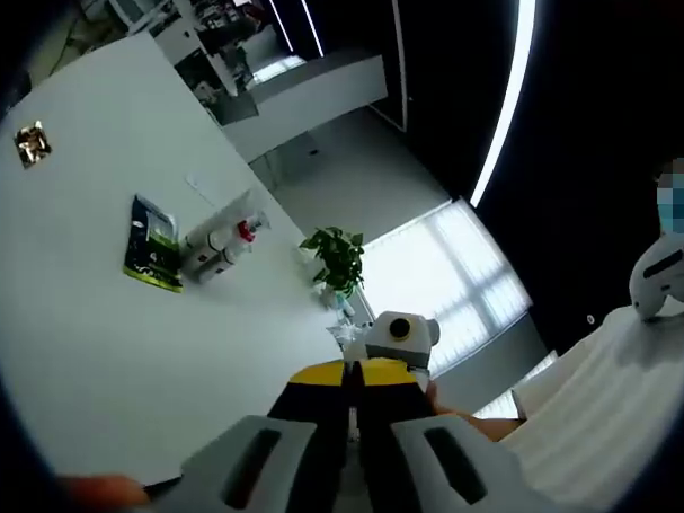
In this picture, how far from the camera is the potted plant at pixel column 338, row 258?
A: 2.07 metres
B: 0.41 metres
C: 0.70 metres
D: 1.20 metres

D

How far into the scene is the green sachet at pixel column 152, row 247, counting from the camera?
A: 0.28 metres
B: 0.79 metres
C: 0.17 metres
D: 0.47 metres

A

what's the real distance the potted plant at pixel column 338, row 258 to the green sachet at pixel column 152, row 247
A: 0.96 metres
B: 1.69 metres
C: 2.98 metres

A

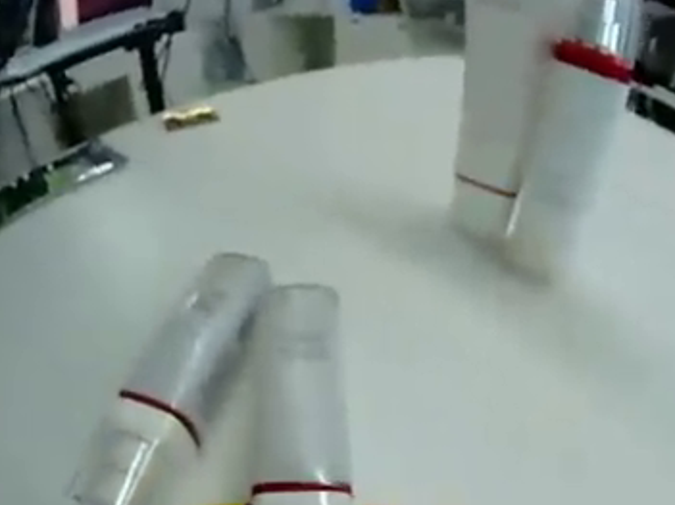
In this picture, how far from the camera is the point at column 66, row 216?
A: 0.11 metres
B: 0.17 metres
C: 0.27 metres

C

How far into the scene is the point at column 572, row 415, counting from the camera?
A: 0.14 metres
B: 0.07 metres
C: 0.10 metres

A

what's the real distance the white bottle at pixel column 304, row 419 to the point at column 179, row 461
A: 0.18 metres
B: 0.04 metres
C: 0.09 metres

B

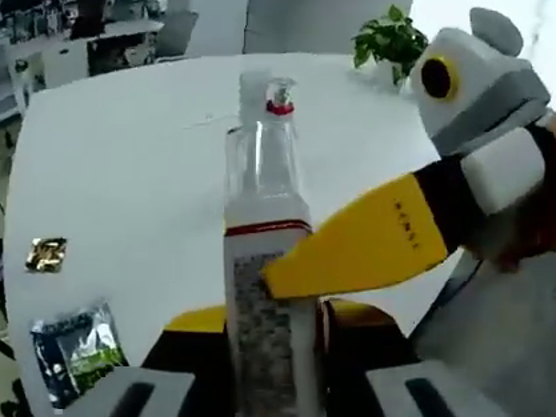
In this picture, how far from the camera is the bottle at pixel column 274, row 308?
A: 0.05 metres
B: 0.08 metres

B

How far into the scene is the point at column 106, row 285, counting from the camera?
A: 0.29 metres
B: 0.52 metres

A

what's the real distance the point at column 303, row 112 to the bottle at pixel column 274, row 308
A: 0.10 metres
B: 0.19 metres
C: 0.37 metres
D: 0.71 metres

D

